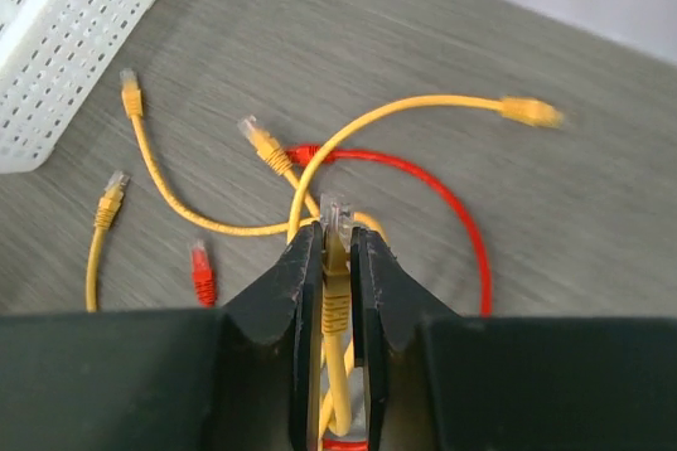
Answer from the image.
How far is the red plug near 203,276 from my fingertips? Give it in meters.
roughly 0.208m
